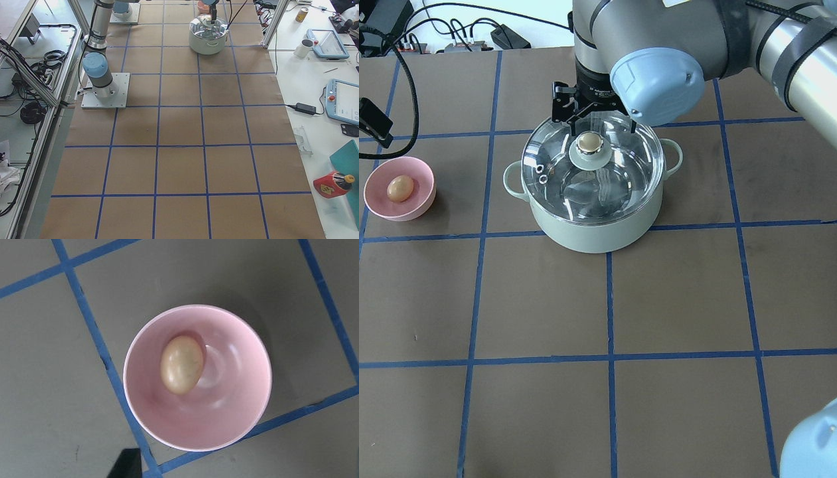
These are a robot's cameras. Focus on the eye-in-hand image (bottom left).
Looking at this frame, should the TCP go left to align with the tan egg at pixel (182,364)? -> Yes.
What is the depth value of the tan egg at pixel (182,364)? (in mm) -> 349mm.
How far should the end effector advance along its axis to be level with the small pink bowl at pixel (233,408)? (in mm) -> 189mm.
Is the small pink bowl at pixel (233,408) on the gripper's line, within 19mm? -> No.
